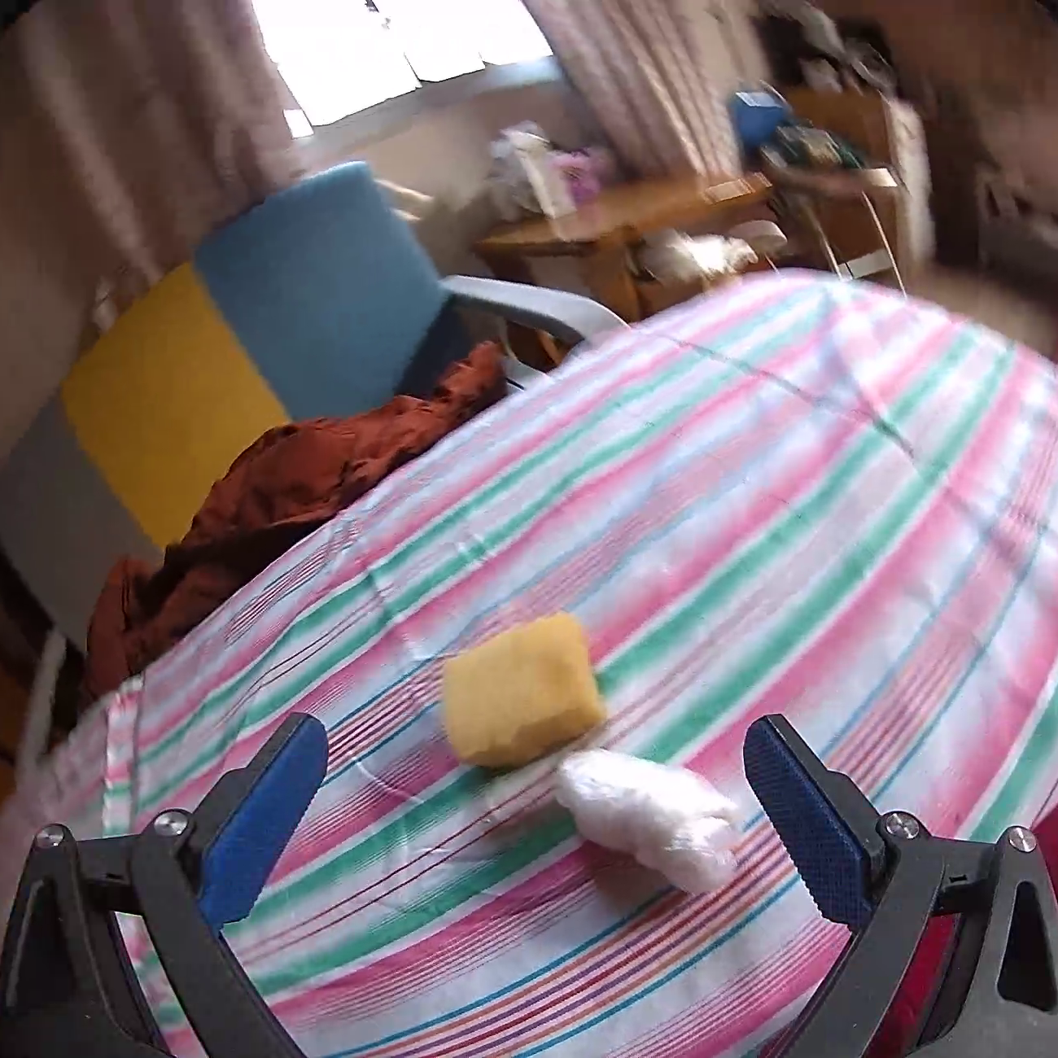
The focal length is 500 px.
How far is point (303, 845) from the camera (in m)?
0.232
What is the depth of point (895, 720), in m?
0.169
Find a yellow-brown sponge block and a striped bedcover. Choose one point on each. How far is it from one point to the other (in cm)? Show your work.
Yellow-brown sponge block: at (521, 696), depth: about 21.2 cm
Striped bedcover: at (819, 501), depth: about 25.8 cm
Gap in the image plane: about 19.7 cm
Depth gap = 25.8 - 21.2 = 4.6 cm
Total distance = sqrt(gap in the image plane^2 + depth gap^2) = sqrt(19.7^2 + 4.6^2) = 20.2 cm
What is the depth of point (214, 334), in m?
0.704
